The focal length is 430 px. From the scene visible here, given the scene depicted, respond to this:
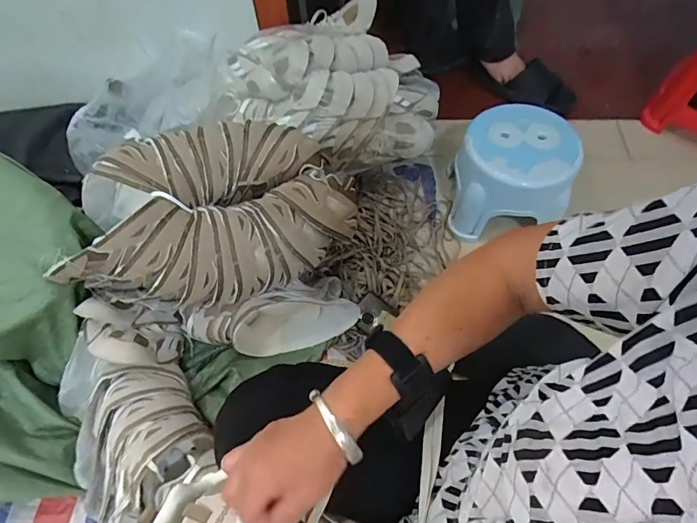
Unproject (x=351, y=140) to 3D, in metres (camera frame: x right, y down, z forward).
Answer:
(0.007, -0.256, 0.905)

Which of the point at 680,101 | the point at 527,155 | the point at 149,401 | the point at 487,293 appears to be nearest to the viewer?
the point at 487,293

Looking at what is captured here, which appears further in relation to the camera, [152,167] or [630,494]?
[152,167]

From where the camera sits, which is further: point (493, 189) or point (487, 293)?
point (493, 189)

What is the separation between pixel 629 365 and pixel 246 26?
40.22 inches

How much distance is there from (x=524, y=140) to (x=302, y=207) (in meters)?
0.52

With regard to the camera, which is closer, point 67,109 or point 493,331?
point 493,331

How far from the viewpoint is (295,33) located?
3.118 ft

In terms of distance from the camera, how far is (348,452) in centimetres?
33.3

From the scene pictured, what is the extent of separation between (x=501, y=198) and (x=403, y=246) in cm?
23.7

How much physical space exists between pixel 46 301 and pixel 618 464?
2.673 ft

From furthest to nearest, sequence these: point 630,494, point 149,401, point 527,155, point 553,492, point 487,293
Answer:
1. point 527,155
2. point 149,401
3. point 487,293
4. point 553,492
5. point 630,494

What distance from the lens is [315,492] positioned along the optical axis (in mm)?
329

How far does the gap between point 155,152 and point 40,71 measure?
0.69 meters

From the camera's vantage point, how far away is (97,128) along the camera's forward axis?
1072mm

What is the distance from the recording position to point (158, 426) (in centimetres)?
67.2

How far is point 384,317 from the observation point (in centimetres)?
88.1

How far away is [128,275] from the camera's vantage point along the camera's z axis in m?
0.65

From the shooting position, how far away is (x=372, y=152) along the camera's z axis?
0.96 meters

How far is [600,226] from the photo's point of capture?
272mm

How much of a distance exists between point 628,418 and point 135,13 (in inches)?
47.78

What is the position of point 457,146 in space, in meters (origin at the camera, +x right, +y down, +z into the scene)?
(0.319, -0.337, 1.252)

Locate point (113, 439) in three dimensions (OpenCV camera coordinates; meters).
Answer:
(-0.367, 0.278, 0.663)
